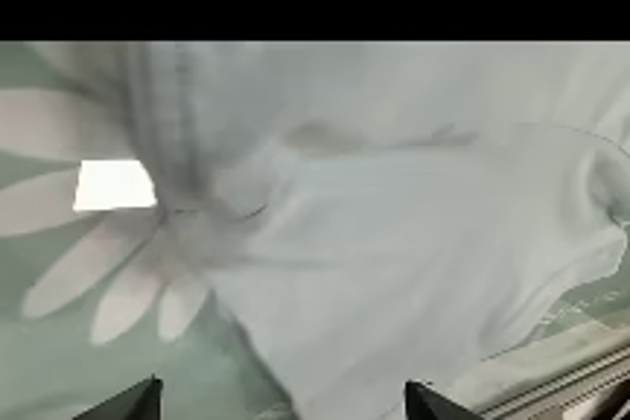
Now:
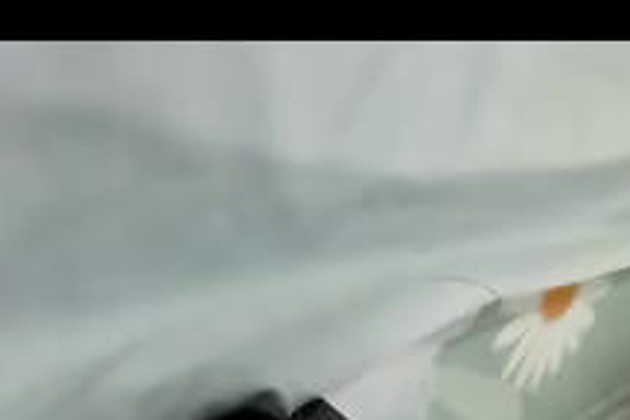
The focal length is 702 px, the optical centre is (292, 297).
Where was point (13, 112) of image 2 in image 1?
out of view
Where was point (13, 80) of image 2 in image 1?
out of view
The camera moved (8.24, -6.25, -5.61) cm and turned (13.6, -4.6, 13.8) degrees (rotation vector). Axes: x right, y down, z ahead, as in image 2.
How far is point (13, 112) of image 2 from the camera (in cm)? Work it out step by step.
In image 1: out of view, so can't triangulate
Depth ~ 17.8 cm
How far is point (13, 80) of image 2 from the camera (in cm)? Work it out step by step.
In image 1: out of view, so can't triangulate
Depth ~ 17.5 cm
